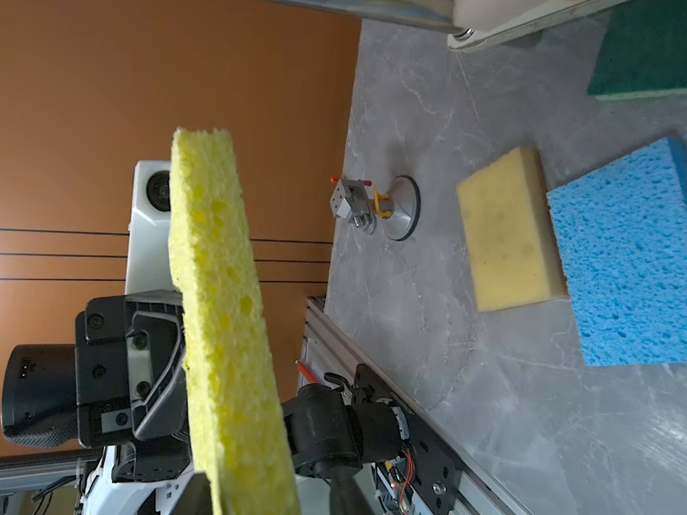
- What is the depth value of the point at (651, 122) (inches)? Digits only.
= 11.6
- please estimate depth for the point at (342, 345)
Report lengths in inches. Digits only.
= 25.5
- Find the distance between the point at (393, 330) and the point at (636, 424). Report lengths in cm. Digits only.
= 26.3
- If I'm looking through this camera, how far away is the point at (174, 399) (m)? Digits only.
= 0.173
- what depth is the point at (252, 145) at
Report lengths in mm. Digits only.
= 652
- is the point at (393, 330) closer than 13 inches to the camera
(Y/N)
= N.
